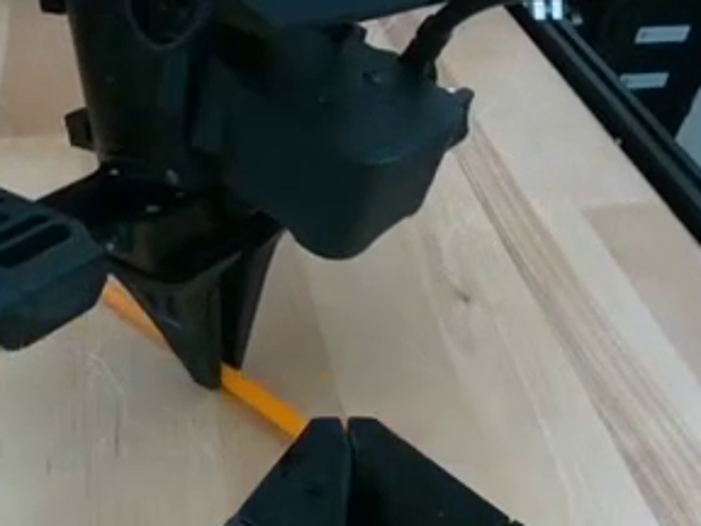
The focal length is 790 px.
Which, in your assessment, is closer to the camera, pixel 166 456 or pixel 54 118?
pixel 166 456

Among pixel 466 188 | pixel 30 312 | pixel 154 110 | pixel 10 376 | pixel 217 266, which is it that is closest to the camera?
pixel 30 312

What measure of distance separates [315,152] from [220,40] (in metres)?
0.037

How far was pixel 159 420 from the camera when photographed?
27.7 centimetres

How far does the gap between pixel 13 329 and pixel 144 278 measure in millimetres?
53

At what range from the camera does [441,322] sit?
0.332 m

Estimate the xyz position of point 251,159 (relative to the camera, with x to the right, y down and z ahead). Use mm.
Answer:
(-27, -27, 209)

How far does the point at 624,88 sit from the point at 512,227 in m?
0.154

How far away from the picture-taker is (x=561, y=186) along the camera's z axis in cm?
41.5

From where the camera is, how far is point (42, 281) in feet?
0.630

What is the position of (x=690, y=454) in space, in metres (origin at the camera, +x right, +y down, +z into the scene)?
(0.122, 0.070, 0.298)

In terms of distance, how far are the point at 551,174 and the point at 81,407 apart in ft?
0.868

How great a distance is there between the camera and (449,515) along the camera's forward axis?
0.246ft

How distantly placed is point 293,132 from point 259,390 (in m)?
0.120

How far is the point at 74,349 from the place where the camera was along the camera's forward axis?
0.296 m

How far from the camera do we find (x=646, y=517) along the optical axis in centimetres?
27.4

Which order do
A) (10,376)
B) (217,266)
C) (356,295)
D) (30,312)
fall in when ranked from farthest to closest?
(356,295), (10,376), (217,266), (30,312)

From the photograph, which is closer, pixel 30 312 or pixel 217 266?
pixel 30 312

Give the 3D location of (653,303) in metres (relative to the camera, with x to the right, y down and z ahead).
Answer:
(0.128, 0.018, 0.356)

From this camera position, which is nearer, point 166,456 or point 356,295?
point 166,456

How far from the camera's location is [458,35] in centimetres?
52.7

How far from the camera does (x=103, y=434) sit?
269 millimetres

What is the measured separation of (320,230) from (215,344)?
88 mm
